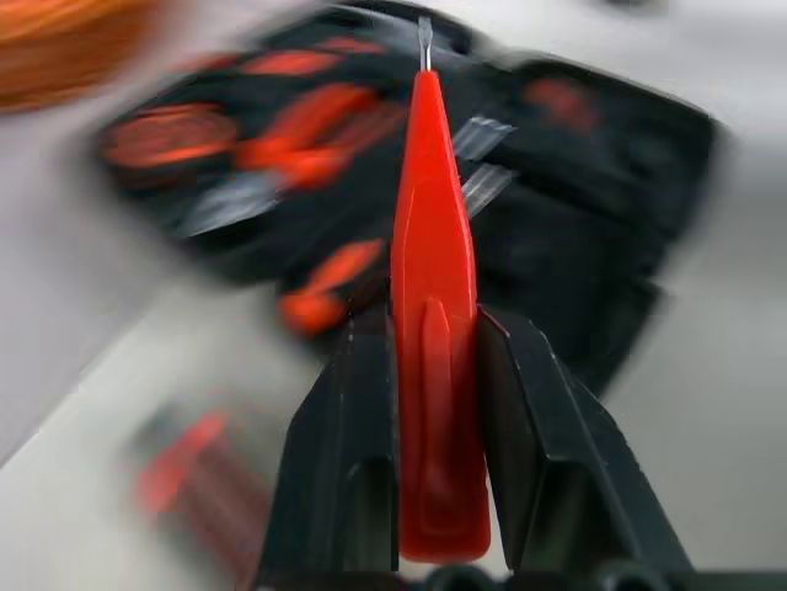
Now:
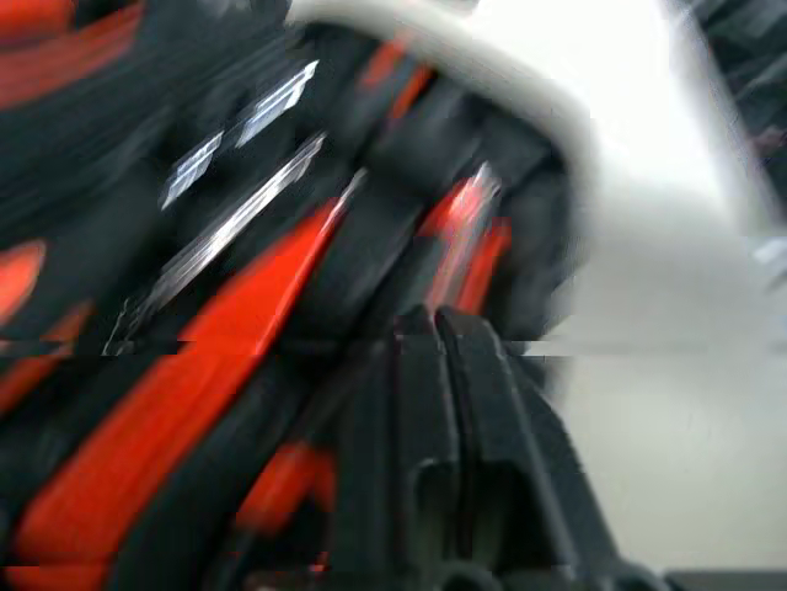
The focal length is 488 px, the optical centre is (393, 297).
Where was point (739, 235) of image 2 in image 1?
out of view
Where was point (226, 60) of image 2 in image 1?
[457, 109]
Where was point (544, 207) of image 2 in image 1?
[694, 180]
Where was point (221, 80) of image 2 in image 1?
[455, 122]
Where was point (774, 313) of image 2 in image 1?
out of view
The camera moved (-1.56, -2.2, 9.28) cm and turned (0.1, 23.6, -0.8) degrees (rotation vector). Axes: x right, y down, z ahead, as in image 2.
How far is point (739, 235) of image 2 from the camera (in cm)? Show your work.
In image 1: out of view, so can't triangulate
Estimated depth ~ 27.0 cm
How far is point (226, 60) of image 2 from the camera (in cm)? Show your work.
In image 1: (457, 109)
Lens distortion: small
Corrected for the turn = (457, 109) rotated by (-0.1, -23.6, 0.8) degrees = (255, 104)
Disparity in y = 104 - 60 = 44 px
Pixels from centre = 104 - 297 = -193 px
Depth = (focal length * move down - pixels from centre * move ahead) / disparity = (488 * (-2.2) - (-193) * 9.28) / 44 = (-1073.6 - (-1791.04)) / 44 = 717.44 / 44 = 16.3 cm
